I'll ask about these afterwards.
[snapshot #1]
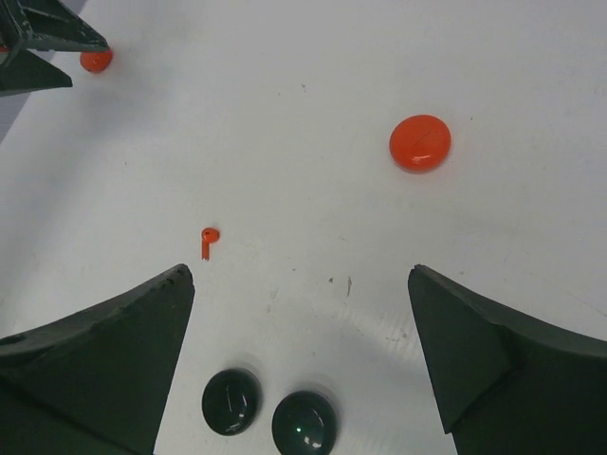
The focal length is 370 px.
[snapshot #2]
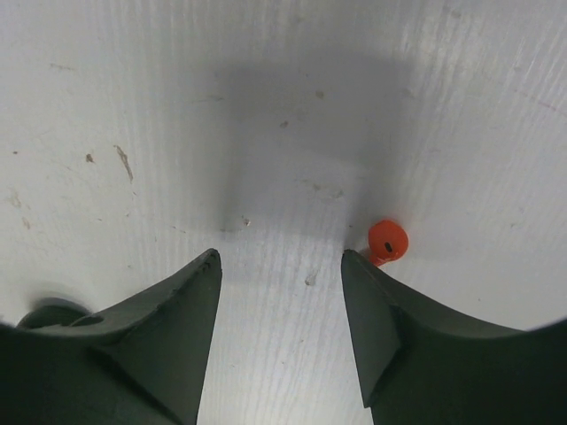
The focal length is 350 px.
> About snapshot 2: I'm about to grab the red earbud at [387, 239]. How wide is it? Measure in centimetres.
1.6 centimetres
